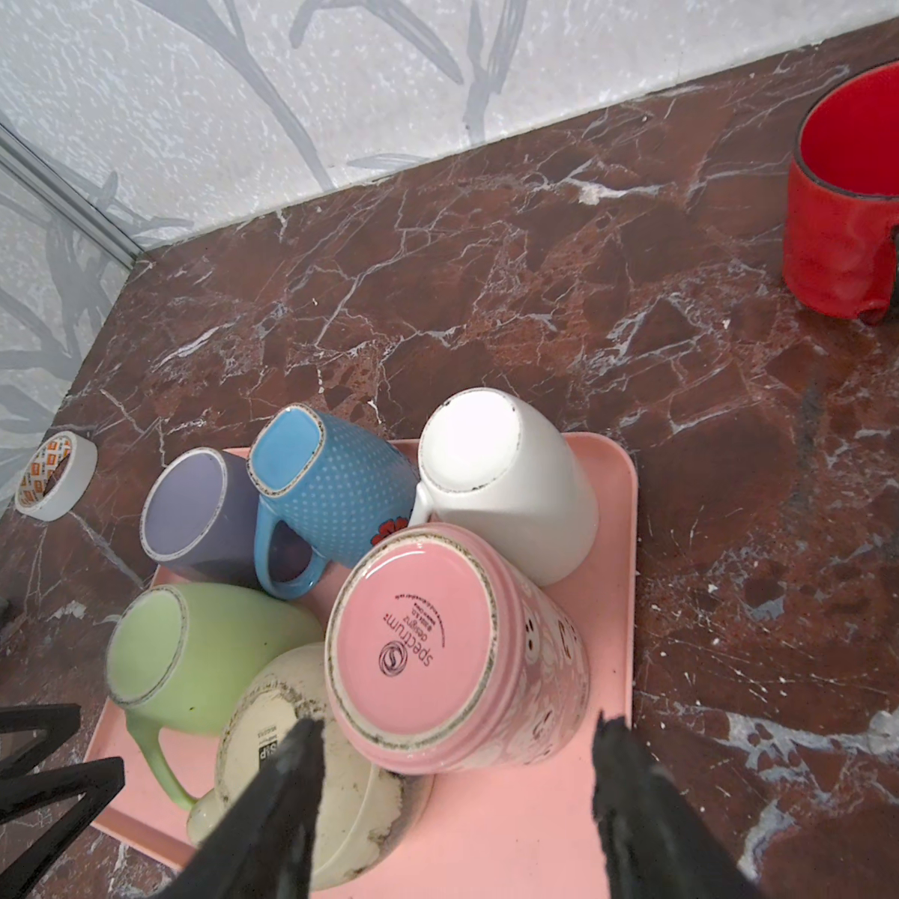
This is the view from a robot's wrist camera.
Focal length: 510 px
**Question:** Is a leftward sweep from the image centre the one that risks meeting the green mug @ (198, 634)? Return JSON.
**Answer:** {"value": "yes"}

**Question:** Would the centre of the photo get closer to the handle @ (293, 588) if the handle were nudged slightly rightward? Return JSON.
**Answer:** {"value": "yes"}

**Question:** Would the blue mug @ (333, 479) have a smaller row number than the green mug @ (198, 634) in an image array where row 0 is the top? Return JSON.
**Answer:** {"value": "yes"}

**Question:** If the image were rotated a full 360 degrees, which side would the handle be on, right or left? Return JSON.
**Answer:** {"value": "left"}

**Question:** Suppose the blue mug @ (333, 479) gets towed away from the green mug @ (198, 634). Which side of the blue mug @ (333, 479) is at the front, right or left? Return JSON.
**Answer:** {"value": "right"}

